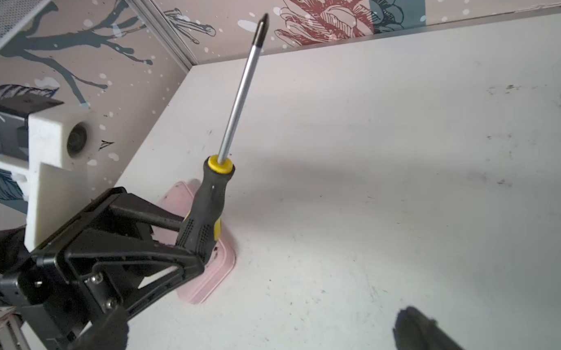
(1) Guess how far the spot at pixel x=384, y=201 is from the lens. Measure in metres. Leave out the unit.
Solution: 0.344
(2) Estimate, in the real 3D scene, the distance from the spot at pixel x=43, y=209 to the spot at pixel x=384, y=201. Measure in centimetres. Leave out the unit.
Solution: 32.8
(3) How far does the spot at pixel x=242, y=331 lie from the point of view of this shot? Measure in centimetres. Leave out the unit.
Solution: 34.1
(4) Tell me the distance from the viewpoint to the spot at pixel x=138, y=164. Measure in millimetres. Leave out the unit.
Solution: 647
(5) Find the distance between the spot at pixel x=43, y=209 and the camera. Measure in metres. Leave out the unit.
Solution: 0.161
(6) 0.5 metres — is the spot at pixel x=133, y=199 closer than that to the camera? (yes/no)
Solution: Yes.
